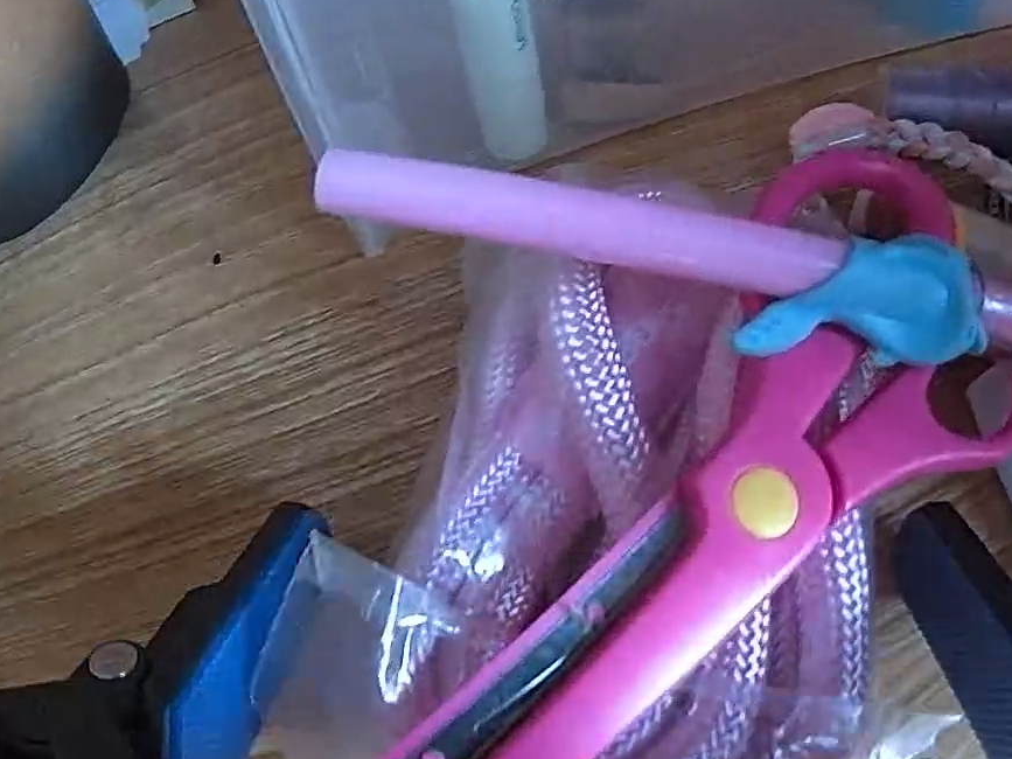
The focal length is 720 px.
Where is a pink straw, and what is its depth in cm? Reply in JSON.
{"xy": [662, 238], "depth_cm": 9.2}
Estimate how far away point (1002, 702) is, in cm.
7.0
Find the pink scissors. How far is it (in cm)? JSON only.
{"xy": [740, 517], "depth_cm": 8.3}
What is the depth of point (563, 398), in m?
0.100
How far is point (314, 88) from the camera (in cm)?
11.5
